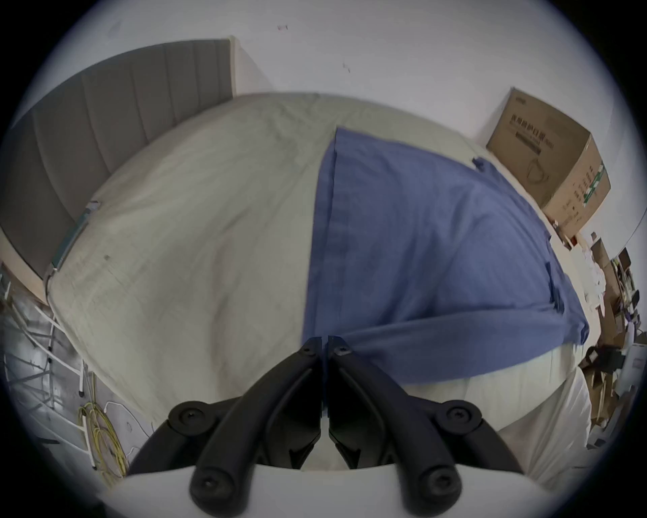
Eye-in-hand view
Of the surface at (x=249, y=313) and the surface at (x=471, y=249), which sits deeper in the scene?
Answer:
the surface at (x=471, y=249)
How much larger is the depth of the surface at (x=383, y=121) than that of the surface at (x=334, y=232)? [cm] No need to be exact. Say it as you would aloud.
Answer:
twenty-nine centimetres
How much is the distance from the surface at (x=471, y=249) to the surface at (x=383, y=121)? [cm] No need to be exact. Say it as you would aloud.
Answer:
fifty-one centimetres
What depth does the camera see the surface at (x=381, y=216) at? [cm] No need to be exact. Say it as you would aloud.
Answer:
twenty-one centimetres
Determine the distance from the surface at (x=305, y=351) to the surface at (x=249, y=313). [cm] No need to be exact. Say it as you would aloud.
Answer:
seven centimetres
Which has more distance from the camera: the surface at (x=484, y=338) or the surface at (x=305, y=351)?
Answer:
the surface at (x=484, y=338)
